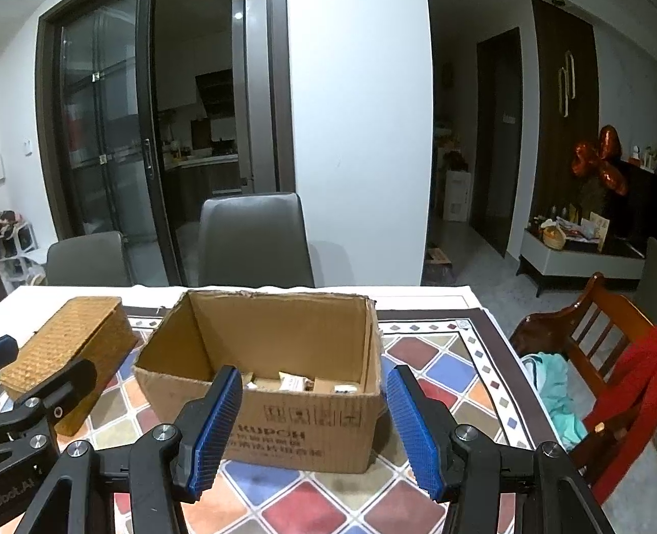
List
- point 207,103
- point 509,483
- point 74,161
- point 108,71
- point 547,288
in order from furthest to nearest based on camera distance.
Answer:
point 207,103, point 547,288, point 74,161, point 108,71, point 509,483

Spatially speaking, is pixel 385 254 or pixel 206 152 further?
pixel 206 152

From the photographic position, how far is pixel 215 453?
0.246 feet

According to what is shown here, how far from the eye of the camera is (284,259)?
108.1cm

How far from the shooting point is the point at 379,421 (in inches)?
14.36

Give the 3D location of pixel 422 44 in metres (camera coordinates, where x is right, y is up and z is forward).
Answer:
(0.405, 0.945, 1.040)

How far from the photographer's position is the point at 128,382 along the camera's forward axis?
0.41 m

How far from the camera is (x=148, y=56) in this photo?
1112 millimetres

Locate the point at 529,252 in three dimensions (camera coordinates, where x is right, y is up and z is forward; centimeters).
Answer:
(153.8, 13.3, 204.9)

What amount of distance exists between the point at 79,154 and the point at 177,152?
7.112ft

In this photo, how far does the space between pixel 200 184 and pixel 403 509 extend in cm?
358.3

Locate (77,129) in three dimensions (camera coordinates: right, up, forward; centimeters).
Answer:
(-144.8, 84.7, 127.4)

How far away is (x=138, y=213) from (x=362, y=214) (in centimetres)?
123.5

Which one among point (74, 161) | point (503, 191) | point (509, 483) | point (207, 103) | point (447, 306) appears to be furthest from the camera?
point (207, 103)

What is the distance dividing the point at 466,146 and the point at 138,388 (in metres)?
3.72

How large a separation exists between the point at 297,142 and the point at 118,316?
1032 millimetres

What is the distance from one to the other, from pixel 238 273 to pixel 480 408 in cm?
90.3

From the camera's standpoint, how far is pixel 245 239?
1070 mm

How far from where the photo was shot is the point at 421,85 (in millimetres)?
1128

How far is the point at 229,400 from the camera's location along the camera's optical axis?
0.10 meters

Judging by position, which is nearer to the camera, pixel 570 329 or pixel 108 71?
pixel 570 329

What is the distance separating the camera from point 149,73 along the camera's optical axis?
1.16m

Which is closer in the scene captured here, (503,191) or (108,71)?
(108,71)
